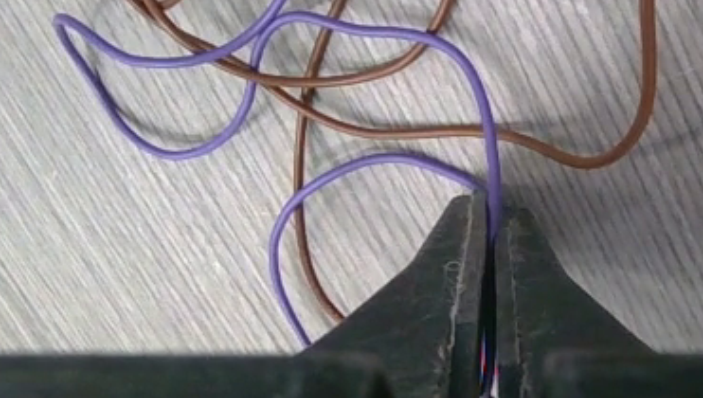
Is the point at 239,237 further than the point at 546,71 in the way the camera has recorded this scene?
Yes

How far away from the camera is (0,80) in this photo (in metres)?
0.209

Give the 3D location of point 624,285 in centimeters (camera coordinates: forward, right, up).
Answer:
(14.3, 4.9, -1.6)

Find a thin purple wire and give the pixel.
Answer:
[489, 135]

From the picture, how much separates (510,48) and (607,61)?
0.017 meters

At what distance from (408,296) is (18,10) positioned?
13.5 cm

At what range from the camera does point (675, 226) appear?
0.434 feet

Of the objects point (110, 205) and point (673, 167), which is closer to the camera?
point (673, 167)

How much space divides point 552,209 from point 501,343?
2.45 inches

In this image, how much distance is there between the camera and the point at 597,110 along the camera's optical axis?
0.130 meters

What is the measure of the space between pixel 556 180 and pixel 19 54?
0.129 meters

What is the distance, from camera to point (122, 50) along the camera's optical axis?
17.8 cm

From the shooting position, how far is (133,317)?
0.226 m

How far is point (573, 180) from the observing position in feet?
0.456

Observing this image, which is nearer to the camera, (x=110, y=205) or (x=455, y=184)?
(x=455, y=184)

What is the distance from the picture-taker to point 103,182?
20.7cm

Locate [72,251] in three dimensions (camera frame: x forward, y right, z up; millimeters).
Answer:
(227, -69, -13)

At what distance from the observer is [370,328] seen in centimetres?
8.9
